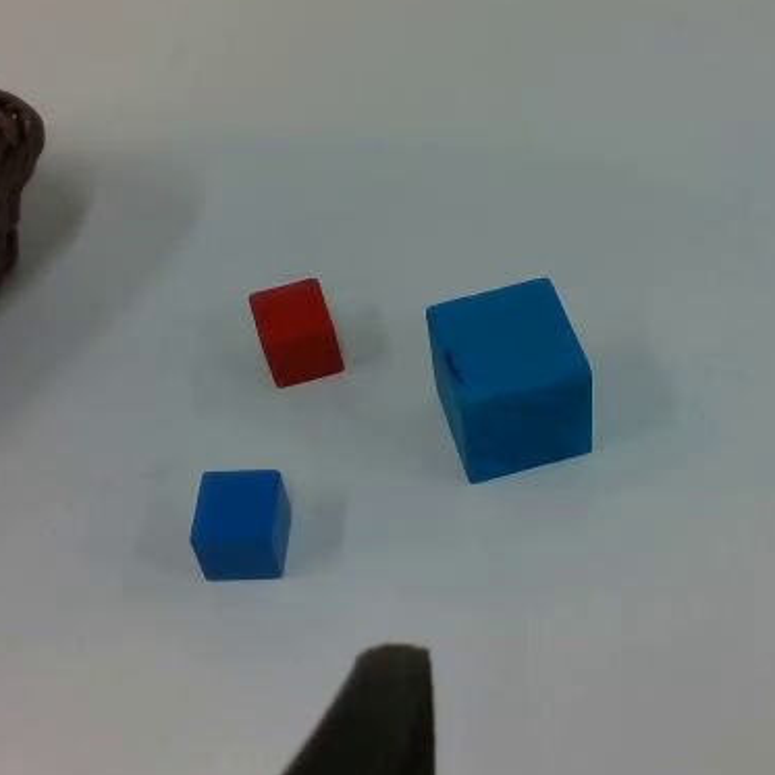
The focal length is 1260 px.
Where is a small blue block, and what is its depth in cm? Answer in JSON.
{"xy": [242, 520], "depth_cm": 43.6}
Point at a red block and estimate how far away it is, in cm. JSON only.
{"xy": [291, 316], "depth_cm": 49.7}
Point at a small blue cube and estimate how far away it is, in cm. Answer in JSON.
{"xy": [510, 358], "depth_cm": 44.7}
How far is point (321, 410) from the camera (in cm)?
50.2
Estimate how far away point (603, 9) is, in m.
0.67
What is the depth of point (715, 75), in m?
0.62
